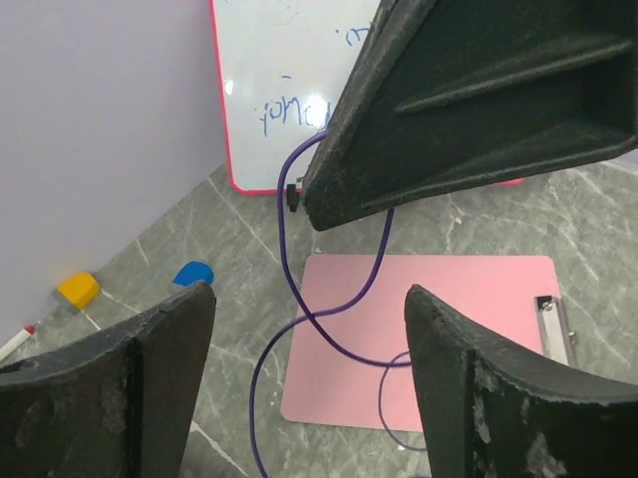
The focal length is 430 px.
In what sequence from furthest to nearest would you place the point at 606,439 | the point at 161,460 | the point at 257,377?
1. the point at 257,377
2. the point at 161,460
3. the point at 606,439

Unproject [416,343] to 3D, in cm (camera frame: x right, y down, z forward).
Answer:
(2.9, 3.1, 12.6)

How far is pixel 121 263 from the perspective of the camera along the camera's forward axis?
2.082ft

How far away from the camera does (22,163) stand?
1.659 ft

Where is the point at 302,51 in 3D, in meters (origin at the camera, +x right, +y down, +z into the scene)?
(-0.022, -0.252, 0.577)

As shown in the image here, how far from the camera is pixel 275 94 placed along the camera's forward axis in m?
0.599

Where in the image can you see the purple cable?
[283,250]

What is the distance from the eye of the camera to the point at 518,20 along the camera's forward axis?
0.092 m

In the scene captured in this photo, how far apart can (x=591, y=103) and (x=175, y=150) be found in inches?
24.89

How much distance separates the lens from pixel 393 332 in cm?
50.0

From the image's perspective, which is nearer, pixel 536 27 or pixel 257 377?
pixel 536 27

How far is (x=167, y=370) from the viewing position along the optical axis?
0.105m

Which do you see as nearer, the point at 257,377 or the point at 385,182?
the point at 385,182

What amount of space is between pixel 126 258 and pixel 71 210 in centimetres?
10.3

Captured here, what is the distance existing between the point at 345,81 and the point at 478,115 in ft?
1.656

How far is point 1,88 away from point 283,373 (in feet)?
1.428

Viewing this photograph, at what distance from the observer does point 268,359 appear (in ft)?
1.660

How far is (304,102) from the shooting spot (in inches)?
23.34
